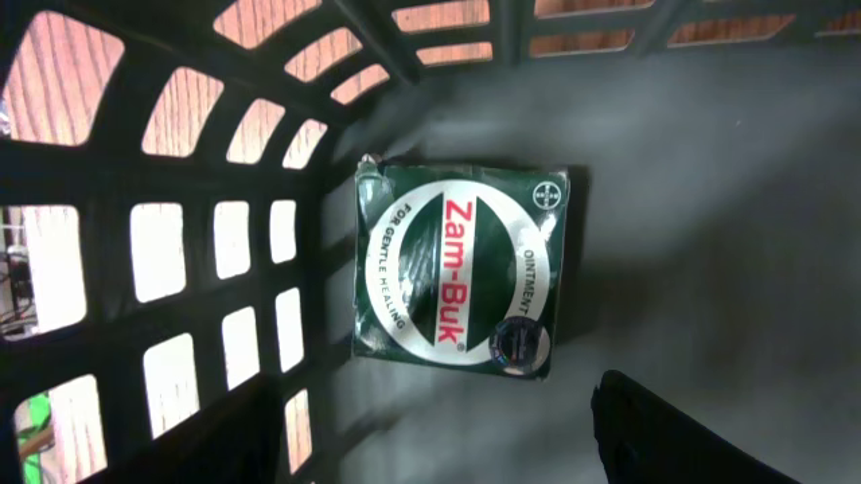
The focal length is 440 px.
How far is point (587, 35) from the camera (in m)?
0.122
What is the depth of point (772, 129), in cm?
13.1
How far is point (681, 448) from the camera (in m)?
0.064
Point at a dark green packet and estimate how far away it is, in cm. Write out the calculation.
Location: (462, 237)
Edges: (356, 262), (560, 275)
Apparent size = sqrt((560 - 356)^2 + (275 - 262)^2) = 204 px
True size: about 6.0 cm
Distance from the camera = focal length * true size / apparent size = 440 * 6.0 / 204 = 12.9 cm
